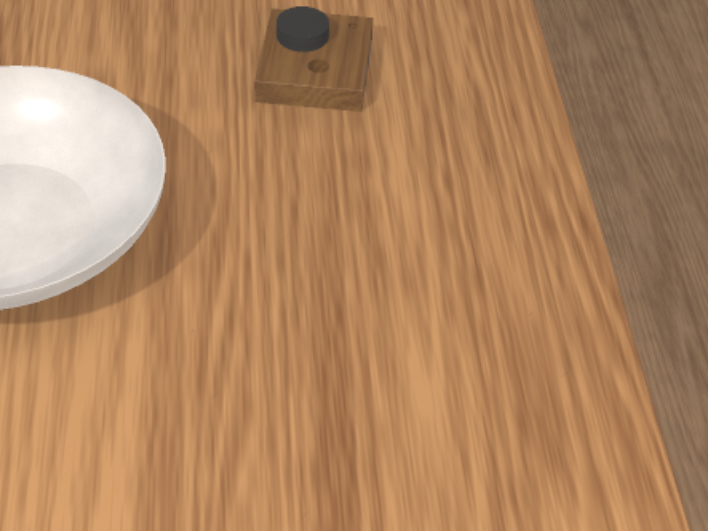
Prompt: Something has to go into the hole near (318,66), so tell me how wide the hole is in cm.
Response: around 1.6 centimeters

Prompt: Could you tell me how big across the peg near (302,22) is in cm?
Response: around 3.9 centimeters

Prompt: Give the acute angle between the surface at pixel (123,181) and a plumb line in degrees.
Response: around 57 degrees

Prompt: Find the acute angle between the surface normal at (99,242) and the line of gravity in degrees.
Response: around 28 degrees

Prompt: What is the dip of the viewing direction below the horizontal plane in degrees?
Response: around 47 degrees

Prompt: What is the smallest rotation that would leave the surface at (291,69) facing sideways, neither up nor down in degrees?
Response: around 90 degrees

